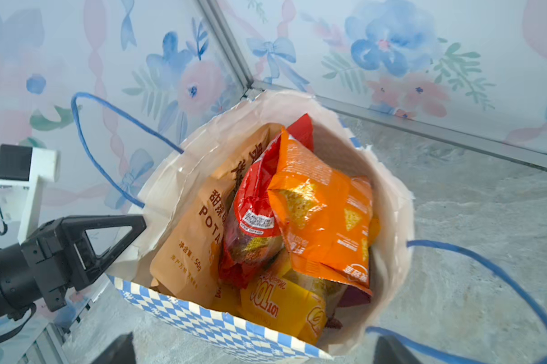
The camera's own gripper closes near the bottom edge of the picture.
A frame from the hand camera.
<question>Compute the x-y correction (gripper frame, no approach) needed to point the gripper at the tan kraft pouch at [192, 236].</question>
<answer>Shift 7.3 centimetres left and 10.4 centimetres down.</answer>
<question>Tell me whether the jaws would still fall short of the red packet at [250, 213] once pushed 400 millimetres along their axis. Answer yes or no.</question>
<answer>No.</answer>
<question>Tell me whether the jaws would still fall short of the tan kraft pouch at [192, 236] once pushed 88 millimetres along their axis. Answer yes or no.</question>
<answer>Yes.</answer>
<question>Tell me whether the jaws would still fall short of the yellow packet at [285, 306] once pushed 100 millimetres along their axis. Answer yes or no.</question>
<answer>Yes.</answer>
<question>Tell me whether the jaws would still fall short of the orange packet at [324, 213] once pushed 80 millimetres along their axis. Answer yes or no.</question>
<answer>Yes.</answer>
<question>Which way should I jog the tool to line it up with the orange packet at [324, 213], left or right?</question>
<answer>Right!</answer>
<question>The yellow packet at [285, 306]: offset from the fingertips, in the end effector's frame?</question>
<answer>In the gripper frame, the offset from the fingertips to the yellow packet at [285, 306] is 2.6 centimetres right, 16.7 centimetres down and 16.8 centimetres forward.</answer>
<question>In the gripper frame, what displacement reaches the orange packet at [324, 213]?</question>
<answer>It's 5.9 centimetres right, 6.7 centimetres down and 18.1 centimetres forward in the gripper's frame.</answer>
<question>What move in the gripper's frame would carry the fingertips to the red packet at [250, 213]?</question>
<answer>The hand-frame displacement from the fingertips to the red packet at [250, 213] is 1.3 centimetres left, 9.1 centimetres down and 21.8 centimetres forward.</answer>
